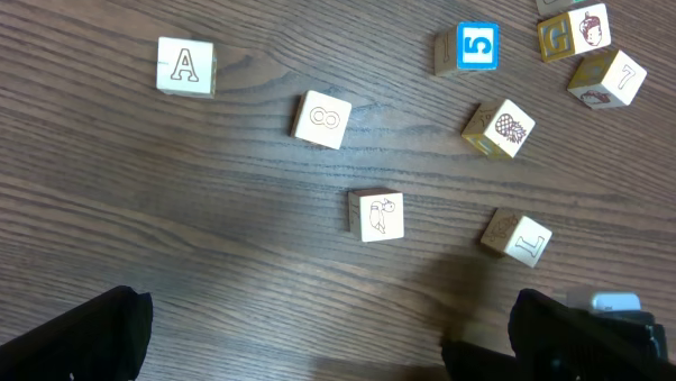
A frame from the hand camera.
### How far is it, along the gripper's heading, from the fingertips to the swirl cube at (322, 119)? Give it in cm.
14.9 cm

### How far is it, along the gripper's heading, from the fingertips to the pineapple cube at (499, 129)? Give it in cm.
17.0 cm

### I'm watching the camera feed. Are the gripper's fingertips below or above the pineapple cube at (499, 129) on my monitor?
below

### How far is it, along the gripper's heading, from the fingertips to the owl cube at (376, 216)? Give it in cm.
13.4 cm

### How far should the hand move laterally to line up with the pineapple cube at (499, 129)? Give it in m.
0.125 m to the right

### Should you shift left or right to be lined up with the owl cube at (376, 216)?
right

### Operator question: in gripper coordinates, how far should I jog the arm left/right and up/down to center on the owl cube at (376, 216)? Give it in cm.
3.9 cm to the right, 5.4 cm down

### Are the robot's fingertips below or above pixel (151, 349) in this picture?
above

